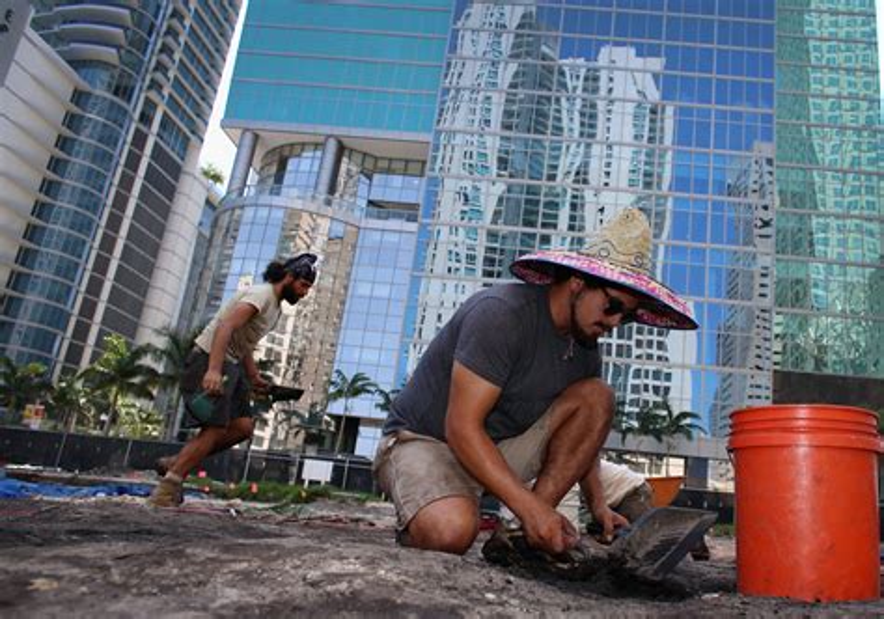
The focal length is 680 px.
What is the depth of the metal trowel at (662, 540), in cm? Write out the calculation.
Endpoints: (627, 574), (696, 509)
Actual size ≈ 30.4 cm
Size in the image = sqrt((696 - 627)^2 + (574 - 509)^2) = 95 px
Distance from the camera = focal length * actual size / size in the image = 680 * 30.4 / 95 = 217.6 cm
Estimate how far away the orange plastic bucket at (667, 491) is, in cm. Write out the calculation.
Endpoints: (646, 481), (683, 481)
Actual size ≈ 29.0 cm
Size in the image = 683 - 646 = 37 px
Distance from the camera = focal length * actual size / size in the image = 680 * 29.0 / 37 = 533.0 cm
